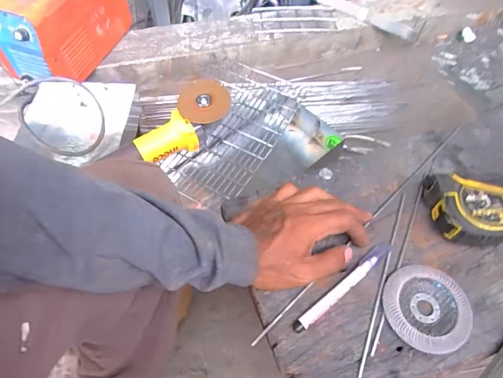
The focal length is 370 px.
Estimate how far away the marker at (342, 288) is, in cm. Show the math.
Edge pixels: (295, 331), (388, 244)
Real size across the line of sight ≈ 12.7 cm
Size in the image = √((388 − 295)² + (331 − 244)²) = 127 px
Depth = focal length × real size / size in the image = 370 × 12.7 / 127 = 37.0 cm
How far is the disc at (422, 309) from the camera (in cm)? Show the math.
Edge pixels: (383, 310), (472, 310)
Real size across the line of sight ≈ 8.7 cm
Size in the image = 472 − 383 = 89 px
Depth = focal length × real size / size in the image = 370 × 8.7 / 89 = 36.2 cm
